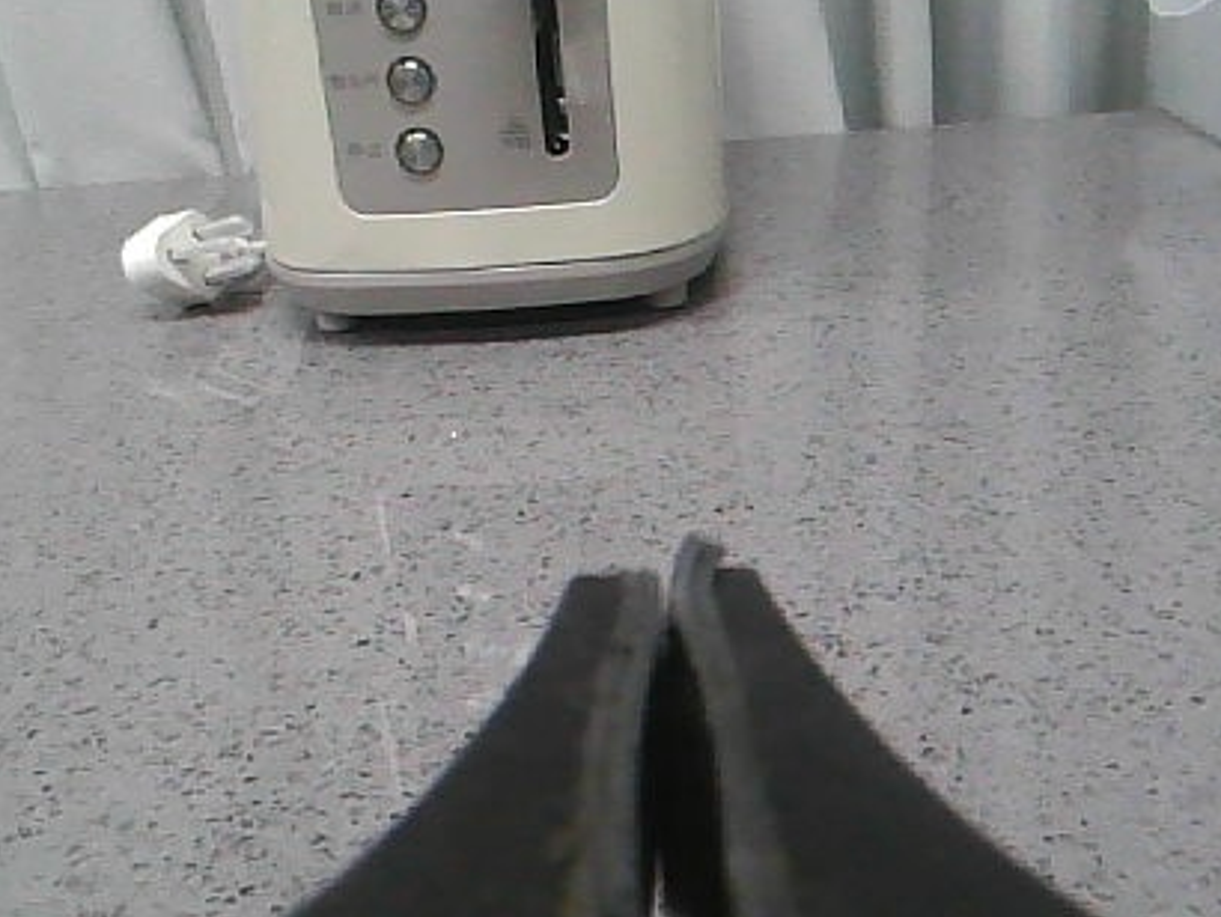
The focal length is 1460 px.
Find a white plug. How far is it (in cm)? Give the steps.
Location: (189, 251)
Edges: (183, 209), (203, 309)
Apparent size = √((203 - 183)² + (309 - 209)²) = 102 px
Real size ≈ 3.4 cm
Depth = focal length × real size / apparent size = 1460 × 3.4 / 102 = 48.7 cm
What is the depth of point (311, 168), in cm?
43.1
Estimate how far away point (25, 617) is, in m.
0.317
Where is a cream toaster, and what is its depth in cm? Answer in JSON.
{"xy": [469, 13], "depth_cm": 41.0}
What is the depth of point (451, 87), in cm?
41.8
